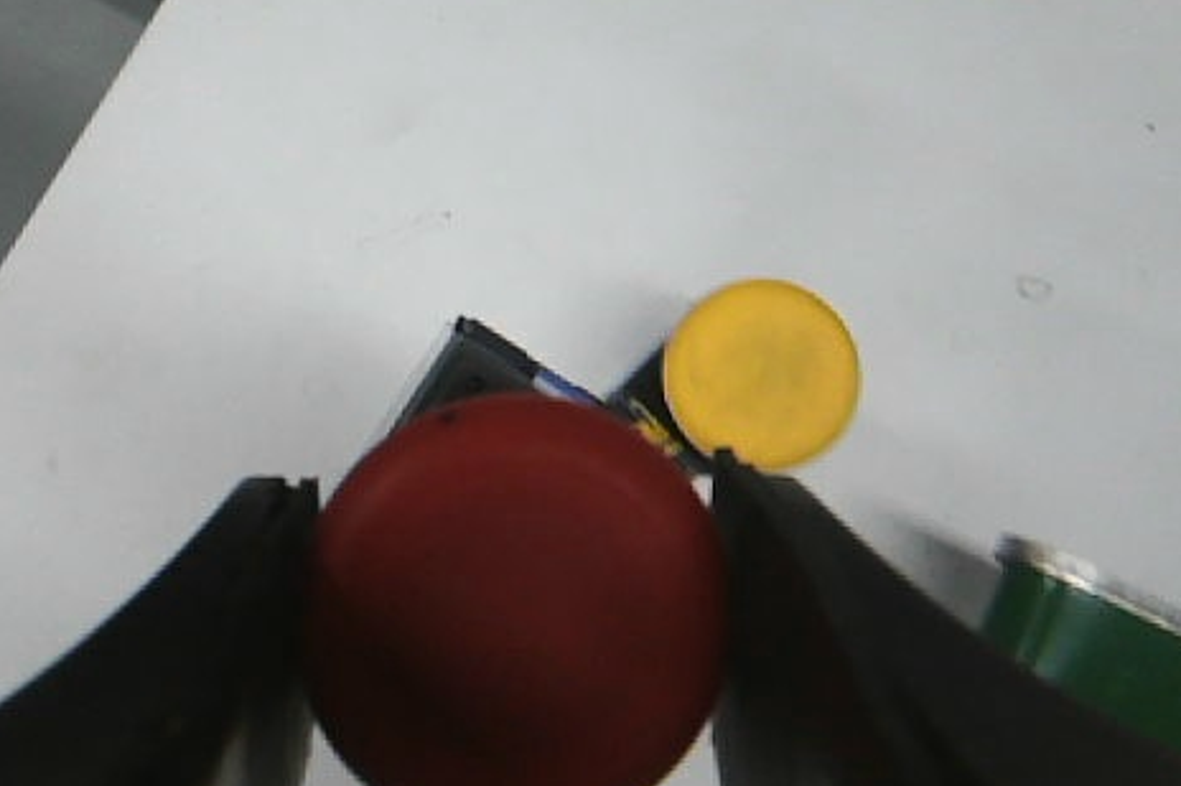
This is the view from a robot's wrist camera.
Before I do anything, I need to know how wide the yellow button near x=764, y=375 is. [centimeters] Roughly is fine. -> 4
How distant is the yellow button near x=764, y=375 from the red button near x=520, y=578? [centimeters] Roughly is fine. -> 14
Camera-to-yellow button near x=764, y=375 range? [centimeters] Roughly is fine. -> 24
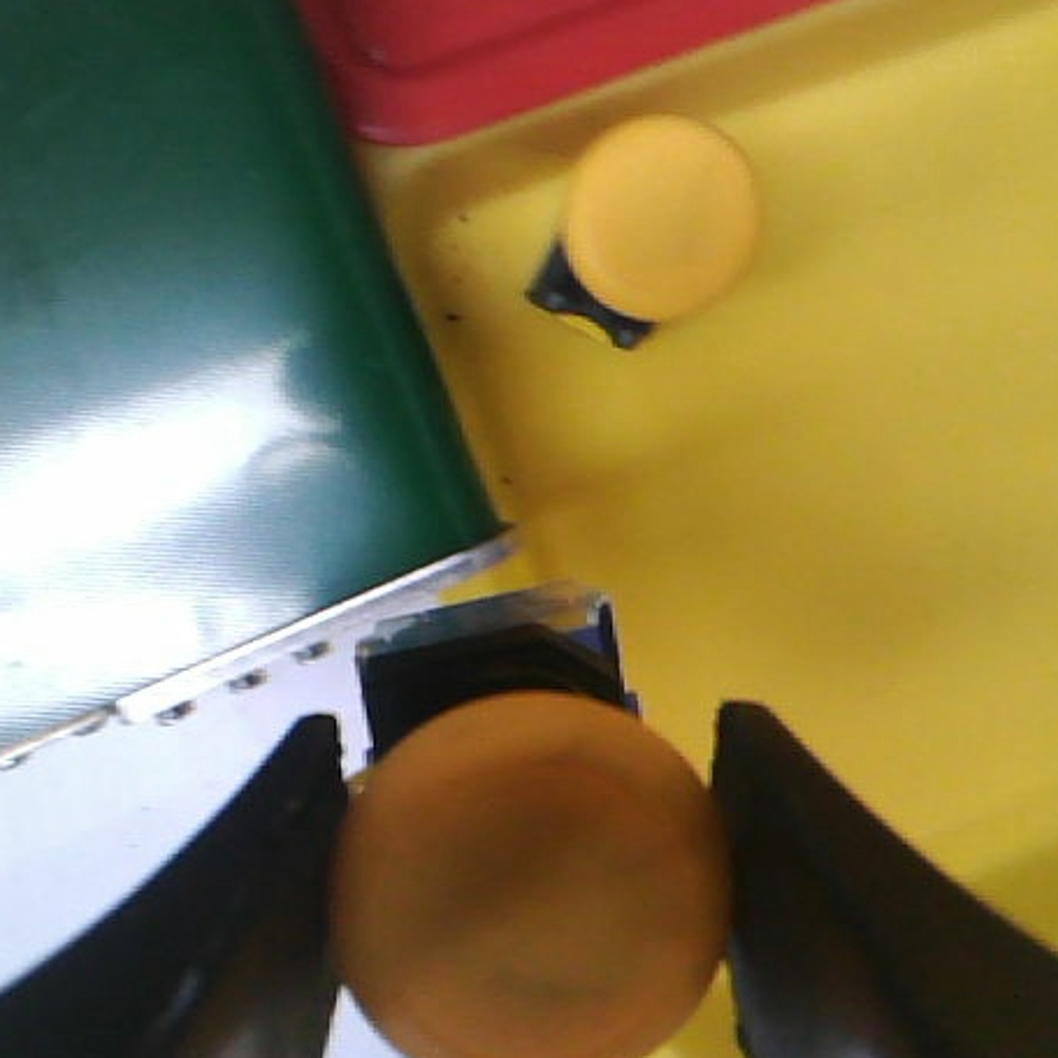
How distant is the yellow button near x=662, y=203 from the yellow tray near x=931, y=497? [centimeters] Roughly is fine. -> 13
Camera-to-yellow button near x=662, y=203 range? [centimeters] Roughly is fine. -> 22
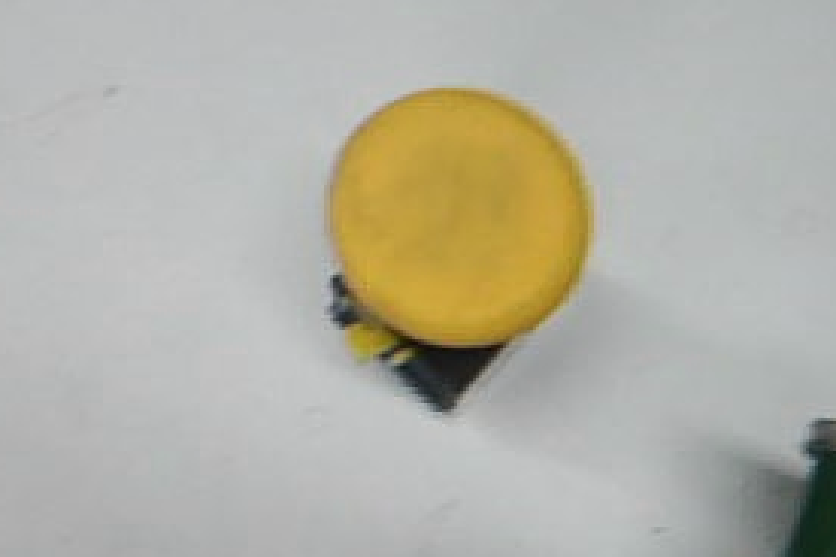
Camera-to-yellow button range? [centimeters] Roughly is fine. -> 22
